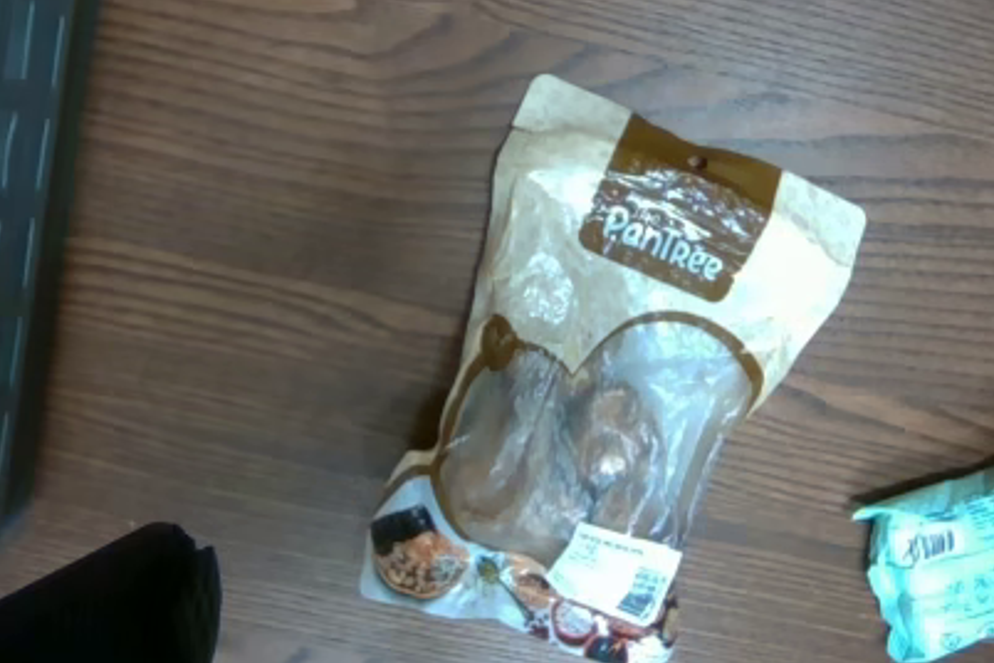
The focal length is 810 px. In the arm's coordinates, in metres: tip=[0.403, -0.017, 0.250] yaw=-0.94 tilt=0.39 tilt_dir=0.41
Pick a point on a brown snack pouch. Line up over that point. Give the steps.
Brown snack pouch: pixel (668, 251)
Where the gripper would land: (537, 327)
Offset right in the image ≈ 0.055 m
Offset up in the image ≈ 0.031 m
Image right, in the arm's axes = (cos(yaw), sin(yaw)) = (cos(-0.94), sin(-0.94)) = (0.590, -0.808)
Image up, in the arm's axes = (-sin(yaw), cos(yaw)) = (0.808, 0.590)
Move = offset right × image right + offset up × image up = 0.055 × (0.590, -0.808) + 0.031 × (0.808, 0.590) = (0.057, -0.026) m
New position = tip + move = (0.403, -0.017) + (0.057, -0.026) = (0.460, -0.043) m
Distance to move = √(0.057² + (-0.026)²) = 0.063 m
Already lined up (within 0.02 m)? 0.063 ≥ 0.02, so no
